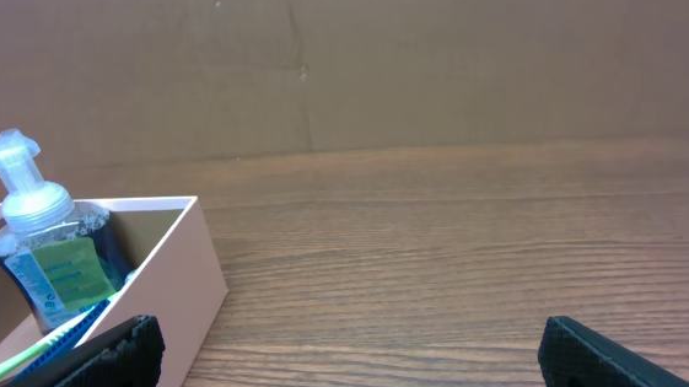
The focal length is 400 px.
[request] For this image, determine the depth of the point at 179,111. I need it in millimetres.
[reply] 618
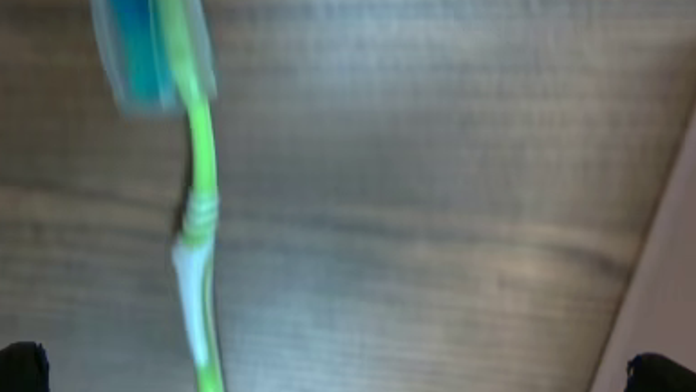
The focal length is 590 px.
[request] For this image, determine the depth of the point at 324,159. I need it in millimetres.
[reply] 162
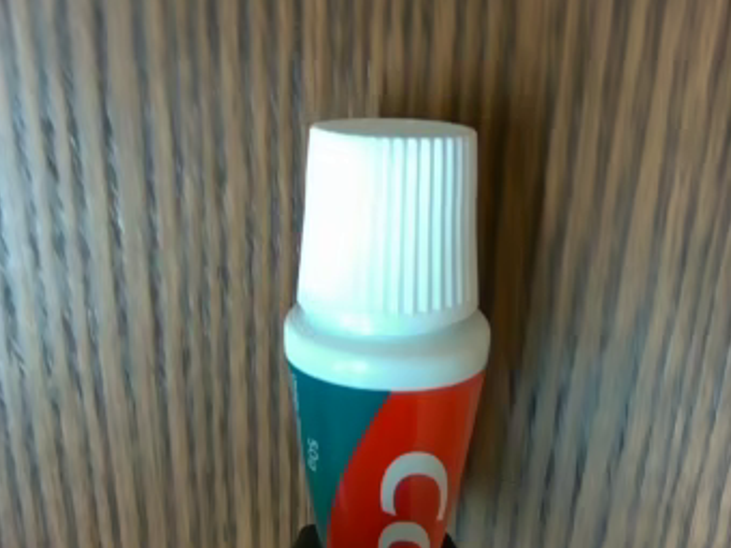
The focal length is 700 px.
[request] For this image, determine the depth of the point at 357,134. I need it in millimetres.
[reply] 66
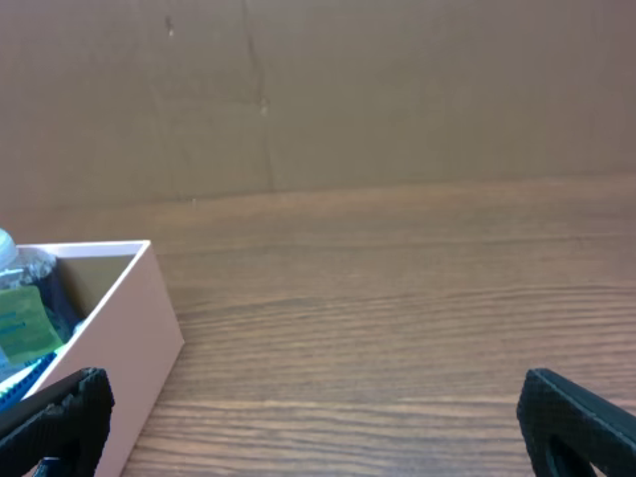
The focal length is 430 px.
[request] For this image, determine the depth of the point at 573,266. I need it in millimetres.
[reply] 417
